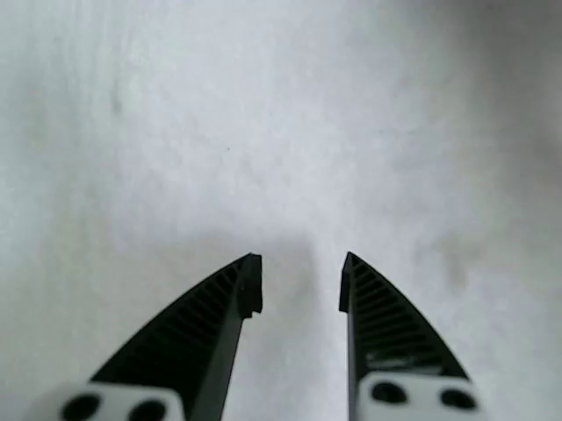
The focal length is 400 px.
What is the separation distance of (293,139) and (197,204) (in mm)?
43

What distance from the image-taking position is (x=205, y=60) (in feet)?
0.49

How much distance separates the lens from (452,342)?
13.3cm

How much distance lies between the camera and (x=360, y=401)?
7.3cm

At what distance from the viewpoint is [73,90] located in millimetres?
155

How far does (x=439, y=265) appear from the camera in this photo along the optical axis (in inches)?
5.35

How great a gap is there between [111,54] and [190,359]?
0.12 m

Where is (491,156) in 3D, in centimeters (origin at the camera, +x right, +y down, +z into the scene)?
(7.3, -1.8, 13.7)

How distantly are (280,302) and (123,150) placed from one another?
82mm

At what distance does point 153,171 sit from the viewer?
5.87 inches

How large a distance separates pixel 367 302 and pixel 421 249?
0.136 feet

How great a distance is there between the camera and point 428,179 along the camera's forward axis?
13.9 cm

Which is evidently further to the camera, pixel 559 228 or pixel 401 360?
pixel 559 228

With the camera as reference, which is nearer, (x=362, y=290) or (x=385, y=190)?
(x=362, y=290)

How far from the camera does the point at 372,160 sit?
14.1cm

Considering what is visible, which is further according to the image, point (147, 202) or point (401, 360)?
point (147, 202)

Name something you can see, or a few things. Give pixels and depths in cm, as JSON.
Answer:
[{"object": "table", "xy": [263, 105], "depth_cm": 14.7}]

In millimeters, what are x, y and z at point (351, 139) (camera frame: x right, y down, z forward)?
(26, -25, 143)
